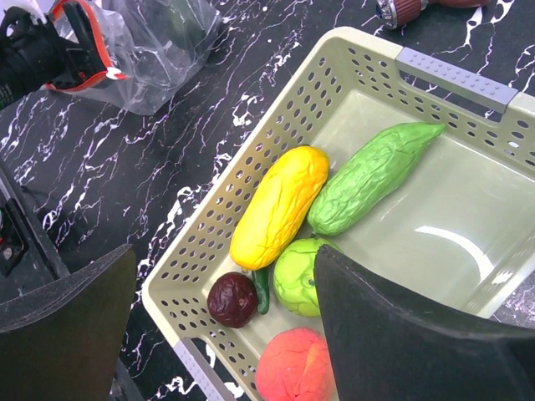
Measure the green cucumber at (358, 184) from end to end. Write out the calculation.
True size ≈ 12.4 cm
Edges: (310, 226), (430, 124)
Apparent size = √((430 - 310)² + (226 - 124)²) = 157 px
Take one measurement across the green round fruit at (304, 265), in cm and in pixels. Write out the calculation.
True size ≈ 6.0 cm
Edges: (291, 311), (312, 238)
Apparent size = √((312 - 291)² + (311 - 238)²) = 76 px
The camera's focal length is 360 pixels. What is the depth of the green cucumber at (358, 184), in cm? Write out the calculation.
Depth = focal length · true size / apparent size = 360 · 12.4 / 157 = 28.4 cm
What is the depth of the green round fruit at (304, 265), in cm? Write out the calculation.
Depth = focal length · true size / apparent size = 360 · 6.0 / 76 = 28.4 cm
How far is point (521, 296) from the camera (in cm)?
25.9
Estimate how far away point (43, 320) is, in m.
0.075
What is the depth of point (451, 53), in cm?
32.2
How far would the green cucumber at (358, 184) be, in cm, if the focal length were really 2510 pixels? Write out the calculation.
Depth = focal length · true size / apparent size = 2510 · 12.4 / 157 = 198.2 cm
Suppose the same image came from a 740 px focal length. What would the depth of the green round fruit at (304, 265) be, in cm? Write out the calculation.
Depth = focal length · true size / apparent size = 740 · 6.0 / 76 = 58.4 cm
